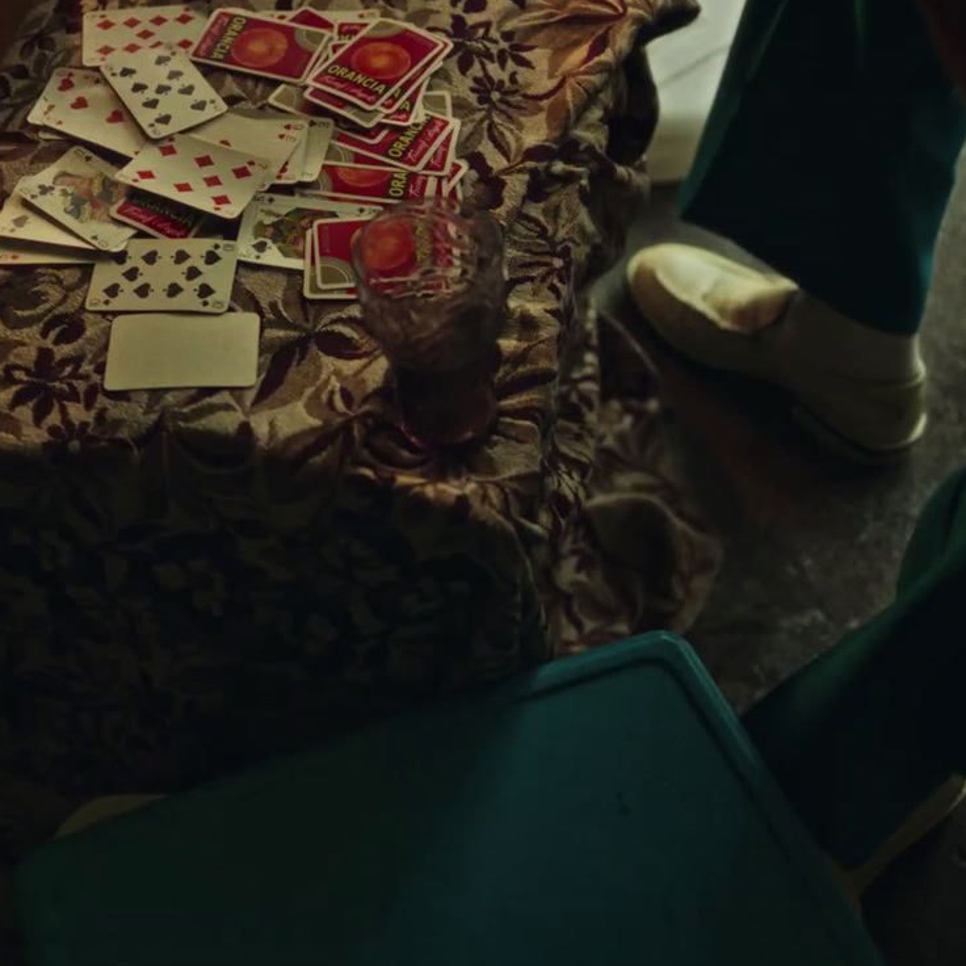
- longest dimension the playing card located at (184, 351)
In centimeters, please.
- 8.0 cm
- Estimate the glass with red design's real width, not how big it looks in the image. In centimeters, please.
- 7.0 cm
- Q: distance between the spade suit card located at (167, 276) and the playing card located at (184, 351) (centimeters)?
- 5.4 cm
- What's the length of the vector from the glass with red design located at (436, 315) to the red playing card located at (381, 63) (centimeters)?
- 24.4 cm
- Which spans more at its longest, the white sneaker located at (786, 347) or the spade suit card located at (167, 276)?
- the white sneaker
- how long the red playing card located at (381, 63) in real life
In centimeters, please.
- 8.2 cm
